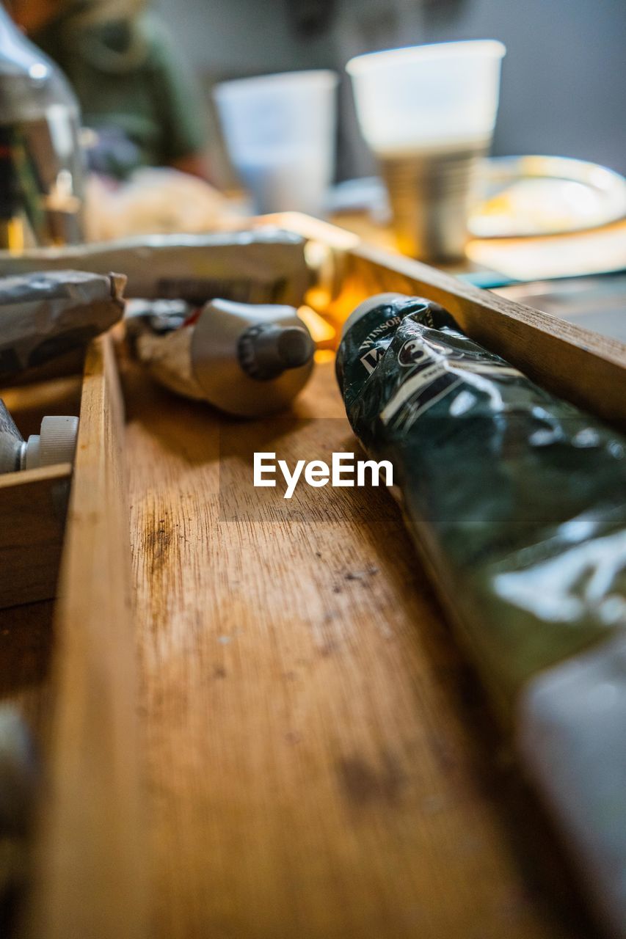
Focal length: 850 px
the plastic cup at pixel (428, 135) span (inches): 4
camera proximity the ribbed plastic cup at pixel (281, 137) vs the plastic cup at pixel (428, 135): plastic cup
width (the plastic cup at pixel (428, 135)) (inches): 2
